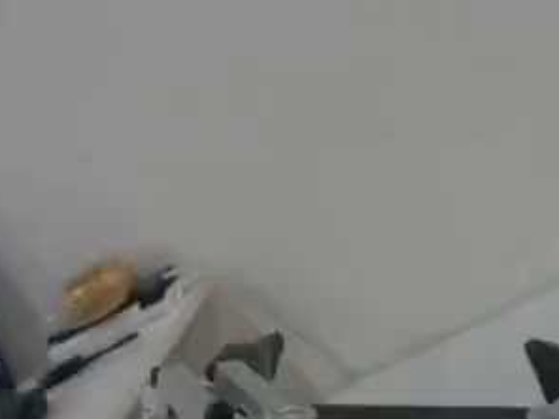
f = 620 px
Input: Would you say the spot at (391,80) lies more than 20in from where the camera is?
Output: Yes
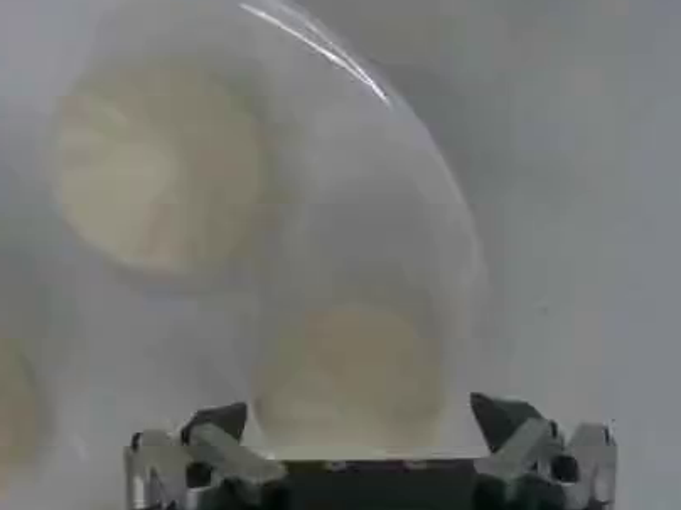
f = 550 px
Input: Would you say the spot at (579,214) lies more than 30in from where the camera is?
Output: No
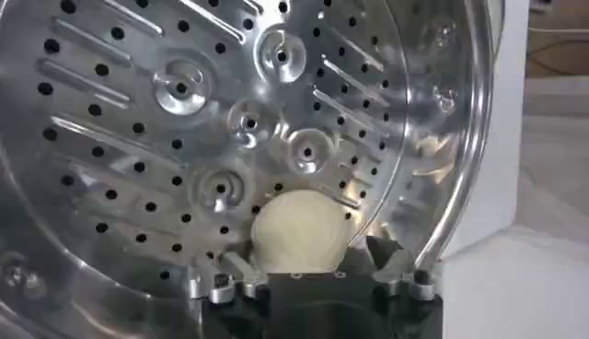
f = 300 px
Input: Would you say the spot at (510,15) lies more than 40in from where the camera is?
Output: No
